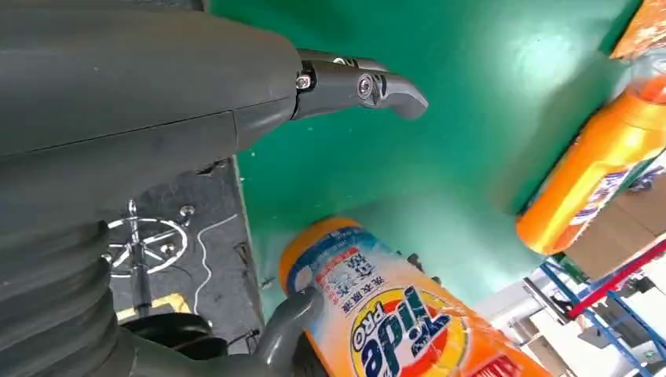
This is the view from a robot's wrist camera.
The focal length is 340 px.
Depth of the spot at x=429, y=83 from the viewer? It's about 23.3 cm away.
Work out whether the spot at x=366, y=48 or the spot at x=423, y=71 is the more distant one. That would be the spot at x=423, y=71.
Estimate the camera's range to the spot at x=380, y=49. 19.4 cm or so.
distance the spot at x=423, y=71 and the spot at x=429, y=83 That's roughly 1.3 cm.
